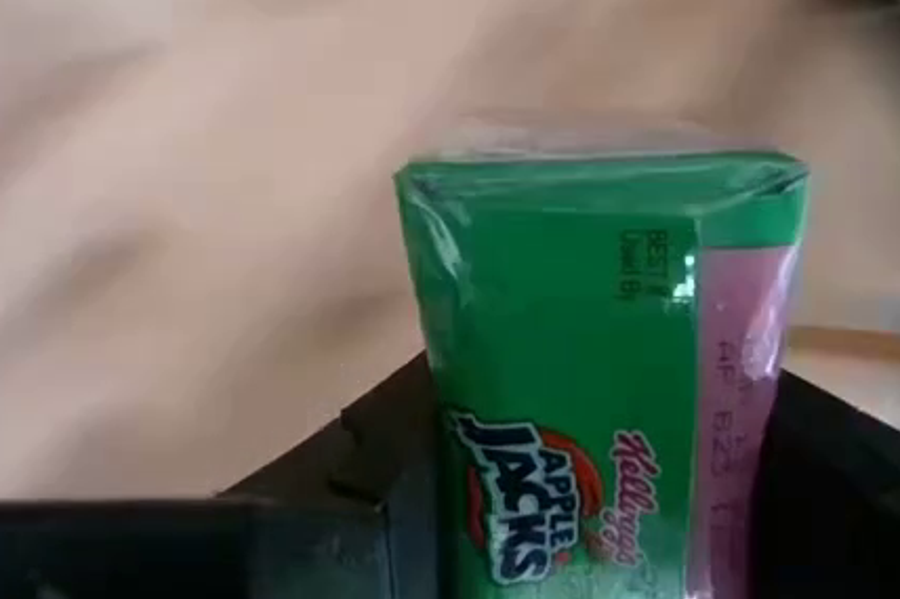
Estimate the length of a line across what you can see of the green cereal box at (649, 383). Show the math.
Real size ~ 3.8 cm
Endpoints: (436, 383), (776, 383)
Apparent size = 776 - 436 = 340 px
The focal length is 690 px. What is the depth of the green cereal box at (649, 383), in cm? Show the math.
Distance = focal length * real size / apparent size = 690 * 3.8 / 340 = 7.7 cm
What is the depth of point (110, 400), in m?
0.292
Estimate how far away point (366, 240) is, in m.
0.353
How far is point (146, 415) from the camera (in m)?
0.299
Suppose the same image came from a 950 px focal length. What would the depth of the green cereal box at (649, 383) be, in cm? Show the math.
Distance = focal length * real size / apparent size = 950 * 3.8 / 340 = 10.6 cm
